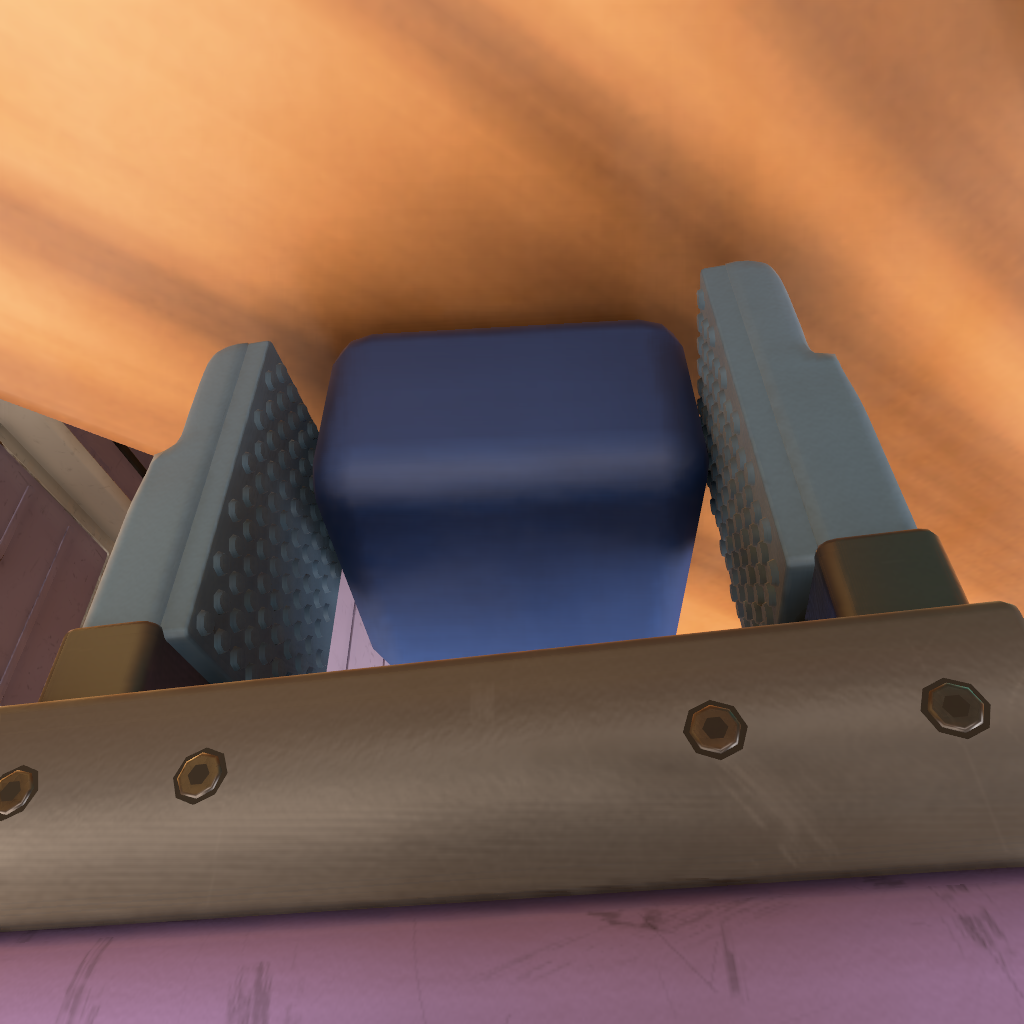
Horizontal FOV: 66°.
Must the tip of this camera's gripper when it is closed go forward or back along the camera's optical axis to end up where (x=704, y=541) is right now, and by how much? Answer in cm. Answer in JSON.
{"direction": "forward", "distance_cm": 5.3}

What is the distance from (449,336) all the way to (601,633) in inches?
2.28

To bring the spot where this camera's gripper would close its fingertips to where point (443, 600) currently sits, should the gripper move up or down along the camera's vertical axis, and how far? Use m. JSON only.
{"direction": "down", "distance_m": 0.034}

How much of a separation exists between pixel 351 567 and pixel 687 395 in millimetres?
59

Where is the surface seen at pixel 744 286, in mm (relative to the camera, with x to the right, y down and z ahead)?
(31, -30, 106)

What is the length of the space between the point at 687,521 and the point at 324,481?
0.177 feet

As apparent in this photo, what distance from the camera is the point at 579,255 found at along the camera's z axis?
125 mm

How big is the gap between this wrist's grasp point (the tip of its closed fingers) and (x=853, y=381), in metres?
0.067

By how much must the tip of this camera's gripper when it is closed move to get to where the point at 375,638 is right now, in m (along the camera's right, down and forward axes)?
(-0.023, 0.042, 0.015)

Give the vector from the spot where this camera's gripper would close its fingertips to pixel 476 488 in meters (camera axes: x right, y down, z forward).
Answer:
(-0.003, 0.016, -0.018)

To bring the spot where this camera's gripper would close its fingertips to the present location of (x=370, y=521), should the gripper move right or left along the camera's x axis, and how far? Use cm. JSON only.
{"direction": "left", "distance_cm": 1.9}

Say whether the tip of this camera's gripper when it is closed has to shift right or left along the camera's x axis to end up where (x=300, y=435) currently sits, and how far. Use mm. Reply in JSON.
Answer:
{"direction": "left", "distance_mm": 32}

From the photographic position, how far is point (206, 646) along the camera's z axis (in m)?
0.091

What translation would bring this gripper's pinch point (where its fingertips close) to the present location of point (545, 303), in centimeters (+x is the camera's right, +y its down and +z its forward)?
(0.7, -1.6, 0.2)

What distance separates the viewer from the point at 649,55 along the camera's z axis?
103 mm

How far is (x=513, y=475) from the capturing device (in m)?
0.111

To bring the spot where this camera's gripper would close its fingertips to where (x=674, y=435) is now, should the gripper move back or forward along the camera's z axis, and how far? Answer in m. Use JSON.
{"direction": "back", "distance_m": 0.018}

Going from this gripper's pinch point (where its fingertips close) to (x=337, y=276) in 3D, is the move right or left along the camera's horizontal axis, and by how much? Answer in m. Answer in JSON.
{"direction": "left", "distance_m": 0.027}

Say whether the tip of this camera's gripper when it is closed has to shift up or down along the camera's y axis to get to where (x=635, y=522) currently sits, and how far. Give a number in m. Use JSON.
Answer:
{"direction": "down", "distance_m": 0.020}

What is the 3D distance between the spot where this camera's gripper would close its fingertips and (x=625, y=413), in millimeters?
25
